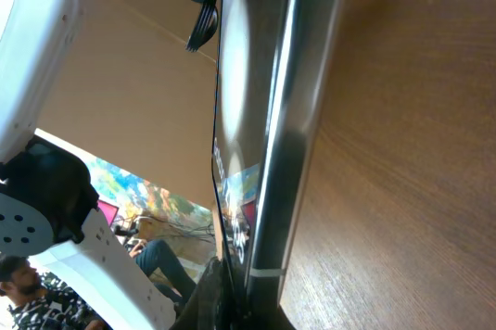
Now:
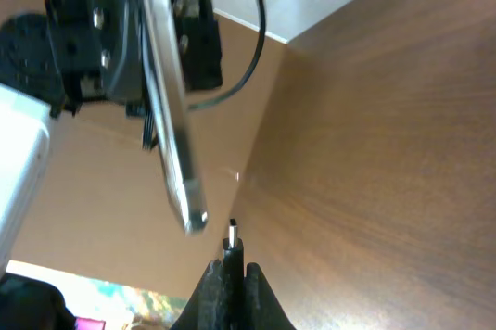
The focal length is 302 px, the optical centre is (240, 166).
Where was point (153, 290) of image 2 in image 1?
[164, 188]
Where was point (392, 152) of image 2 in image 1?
[451, 102]
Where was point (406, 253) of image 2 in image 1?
[430, 204]
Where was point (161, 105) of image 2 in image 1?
moved
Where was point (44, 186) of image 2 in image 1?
[79, 66]
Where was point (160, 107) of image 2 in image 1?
moved
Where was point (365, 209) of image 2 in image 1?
[400, 155]
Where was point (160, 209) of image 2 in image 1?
[188, 115]
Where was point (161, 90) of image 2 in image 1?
moved
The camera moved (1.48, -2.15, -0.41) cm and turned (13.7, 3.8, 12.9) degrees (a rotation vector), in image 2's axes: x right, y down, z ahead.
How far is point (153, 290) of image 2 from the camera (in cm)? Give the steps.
Match in image 1: (164, 188)
Lens distortion: small
With the camera's turn undone = (164, 188) rotated by (-13.7, -3.8, -12.9) degrees = (153, 284)
Parallax in y = 284 - 290 = -6 px, too small to triangulate
Depth ≈ 87.3 cm
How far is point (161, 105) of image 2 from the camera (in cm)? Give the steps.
Match in image 1: it moved, so can't triangulate
Depth ≈ 9.0 cm
